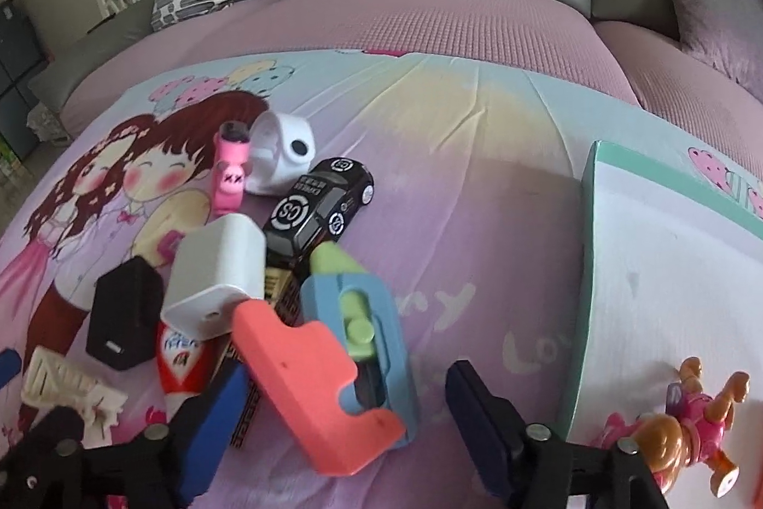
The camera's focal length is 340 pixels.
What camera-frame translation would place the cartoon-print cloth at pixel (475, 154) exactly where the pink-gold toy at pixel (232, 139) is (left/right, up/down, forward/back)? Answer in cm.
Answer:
Left 13.7 cm; up 0.3 cm; back 1.3 cm
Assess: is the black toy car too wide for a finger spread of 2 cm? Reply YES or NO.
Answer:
YES
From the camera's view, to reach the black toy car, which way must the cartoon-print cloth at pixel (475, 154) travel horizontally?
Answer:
Left
